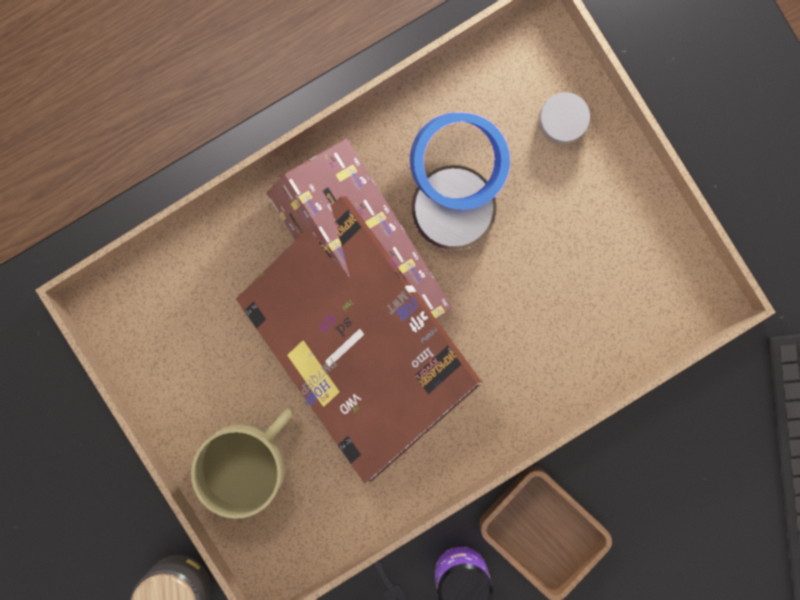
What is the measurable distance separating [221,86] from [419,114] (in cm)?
82.2

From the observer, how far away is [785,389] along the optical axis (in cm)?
201.2

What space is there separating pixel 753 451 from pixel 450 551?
323 mm

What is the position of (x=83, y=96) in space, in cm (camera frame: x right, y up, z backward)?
(-44.1, 28.4, -279.4)

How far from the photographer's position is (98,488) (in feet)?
6.66

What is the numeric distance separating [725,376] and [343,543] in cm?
42.2

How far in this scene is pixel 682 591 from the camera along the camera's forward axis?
6.657 ft

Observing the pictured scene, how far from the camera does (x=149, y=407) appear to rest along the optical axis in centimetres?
202.6

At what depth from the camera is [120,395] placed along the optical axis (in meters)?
2.02

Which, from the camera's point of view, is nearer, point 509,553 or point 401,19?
point 509,553

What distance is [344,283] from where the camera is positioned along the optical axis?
6.339 feet

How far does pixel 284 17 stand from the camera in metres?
2.79

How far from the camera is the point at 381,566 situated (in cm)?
202.6

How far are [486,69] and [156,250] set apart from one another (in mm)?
380

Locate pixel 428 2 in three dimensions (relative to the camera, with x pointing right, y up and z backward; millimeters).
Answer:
(40, 414, -2794)

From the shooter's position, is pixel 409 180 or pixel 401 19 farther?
pixel 401 19

